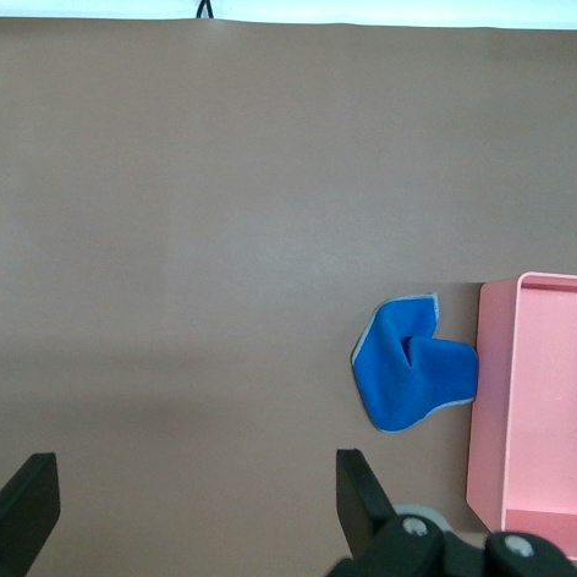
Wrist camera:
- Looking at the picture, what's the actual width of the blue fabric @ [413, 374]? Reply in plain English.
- 5.4 in wide.
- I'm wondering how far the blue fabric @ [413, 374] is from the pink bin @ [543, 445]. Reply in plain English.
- Approximately 8.0 in.
